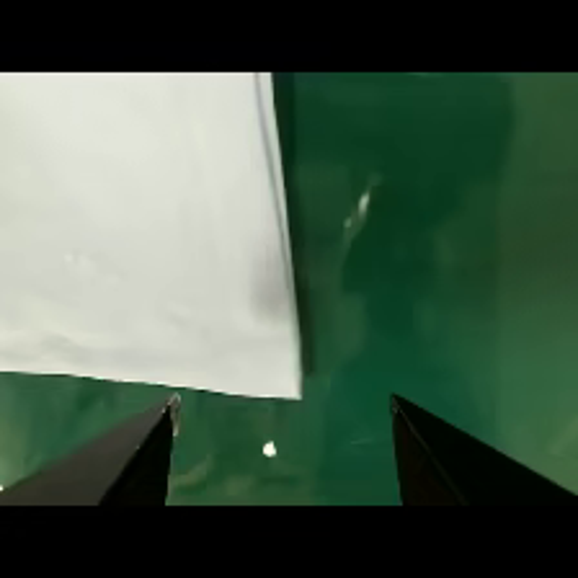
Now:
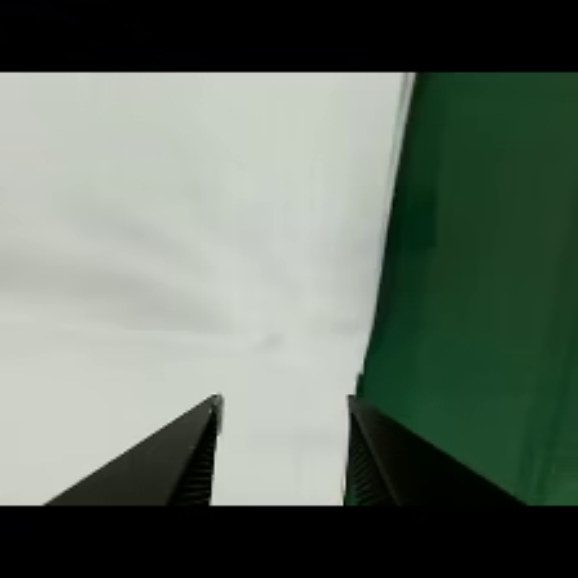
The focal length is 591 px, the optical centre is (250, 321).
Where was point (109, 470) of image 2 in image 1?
on the gripper
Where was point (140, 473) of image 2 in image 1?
on the gripper
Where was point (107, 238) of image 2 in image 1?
out of view
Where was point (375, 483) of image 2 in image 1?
on the gripper
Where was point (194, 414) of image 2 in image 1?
on the gripper
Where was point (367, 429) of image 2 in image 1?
on the gripper
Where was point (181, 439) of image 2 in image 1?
on the gripper
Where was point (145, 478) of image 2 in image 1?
on the gripper
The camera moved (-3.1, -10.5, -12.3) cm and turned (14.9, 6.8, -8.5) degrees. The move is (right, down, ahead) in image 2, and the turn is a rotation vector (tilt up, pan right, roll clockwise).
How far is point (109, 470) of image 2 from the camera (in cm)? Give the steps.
In image 1: it moves with the camera, so can't triangulate
Depth ≈ 11.9 cm
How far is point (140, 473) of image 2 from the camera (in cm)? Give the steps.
In image 1: it moves with the camera, so can't triangulate
Depth ≈ 11.7 cm
